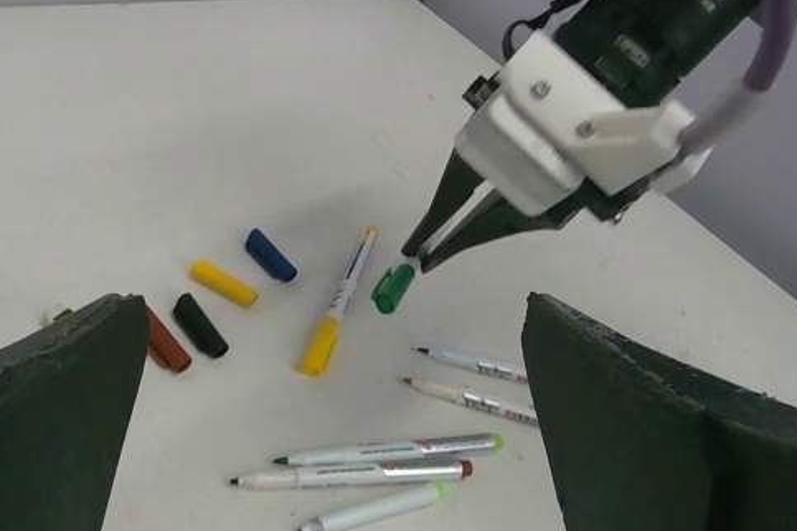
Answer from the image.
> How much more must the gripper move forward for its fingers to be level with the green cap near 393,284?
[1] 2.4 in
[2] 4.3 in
[2]
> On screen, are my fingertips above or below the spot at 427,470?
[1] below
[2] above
[2]
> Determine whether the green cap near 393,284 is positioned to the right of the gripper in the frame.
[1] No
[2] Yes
[2]
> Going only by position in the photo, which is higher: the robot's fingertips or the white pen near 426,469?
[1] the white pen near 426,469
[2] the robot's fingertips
[2]
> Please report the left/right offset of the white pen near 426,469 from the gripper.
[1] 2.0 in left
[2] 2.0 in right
[2]
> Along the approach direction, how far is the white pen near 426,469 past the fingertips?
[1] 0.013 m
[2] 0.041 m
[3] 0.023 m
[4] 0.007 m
[2]
